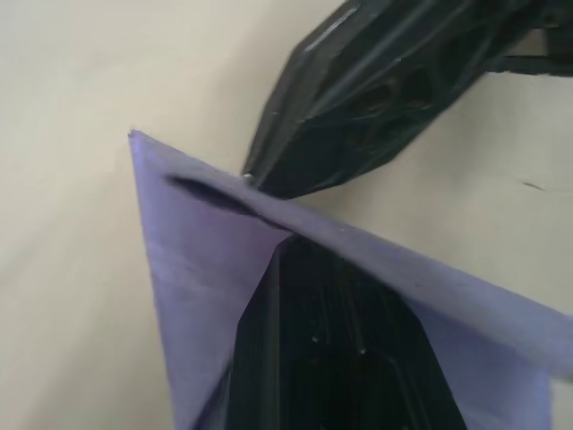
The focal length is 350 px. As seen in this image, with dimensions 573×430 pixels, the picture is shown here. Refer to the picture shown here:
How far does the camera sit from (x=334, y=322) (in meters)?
0.06

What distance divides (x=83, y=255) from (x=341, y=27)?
10.1cm

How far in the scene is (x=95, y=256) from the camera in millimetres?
111

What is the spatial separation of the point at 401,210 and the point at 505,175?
0.05 metres

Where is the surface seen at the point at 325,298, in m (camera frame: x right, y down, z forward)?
(0.007, 0.015, 0.065)

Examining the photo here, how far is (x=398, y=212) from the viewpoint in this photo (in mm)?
120

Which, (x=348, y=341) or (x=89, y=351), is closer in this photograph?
(x=348, y=341)

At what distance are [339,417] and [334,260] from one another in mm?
30

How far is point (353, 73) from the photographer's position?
0.06m

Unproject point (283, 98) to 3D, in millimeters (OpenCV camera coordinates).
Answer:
(-1, -23, 69)

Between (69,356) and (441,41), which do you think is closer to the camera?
(441,41)

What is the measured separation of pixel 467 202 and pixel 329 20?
0.285 feet

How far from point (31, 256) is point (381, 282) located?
11.1cm

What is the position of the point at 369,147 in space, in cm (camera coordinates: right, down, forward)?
(1.7, -1.4, 7.5)

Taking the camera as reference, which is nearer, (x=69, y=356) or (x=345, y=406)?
(x=345, y=406)

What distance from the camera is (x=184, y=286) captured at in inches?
3.86

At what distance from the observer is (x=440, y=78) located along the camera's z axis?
0.219 feet

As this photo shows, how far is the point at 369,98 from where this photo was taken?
2.59 inches

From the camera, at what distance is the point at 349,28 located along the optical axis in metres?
0.06

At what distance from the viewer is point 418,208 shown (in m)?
0.12
